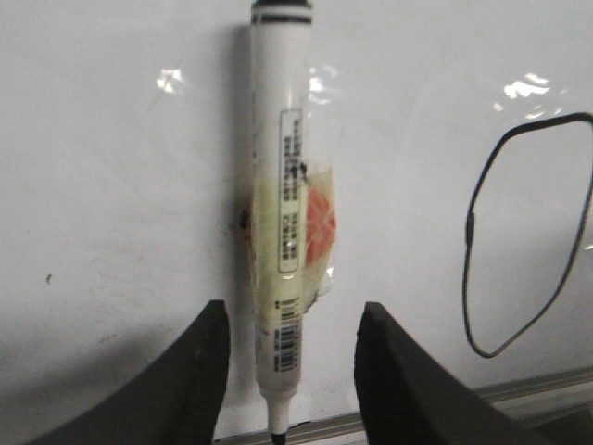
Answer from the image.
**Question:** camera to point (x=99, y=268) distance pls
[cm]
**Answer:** The depth of point (x=99, y=268) is 13.4 centimetres.

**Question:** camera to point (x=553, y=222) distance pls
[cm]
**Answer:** The depth of point (x=553, y=222) is 18.7 centimetres.

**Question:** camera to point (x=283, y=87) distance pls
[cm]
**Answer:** The depth of point (x=283, y=87) is 11.2 centimetres.

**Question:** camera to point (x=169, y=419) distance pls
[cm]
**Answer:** The depth of point (x=169, y=419) is 6.5 centimetres.

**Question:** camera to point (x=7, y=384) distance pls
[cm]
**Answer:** The depth of point (x=7, y=384) is 13.8 centimetres.

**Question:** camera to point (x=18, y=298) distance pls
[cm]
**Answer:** The depth of point (x=18, y=298) is 13.0 centimetres.

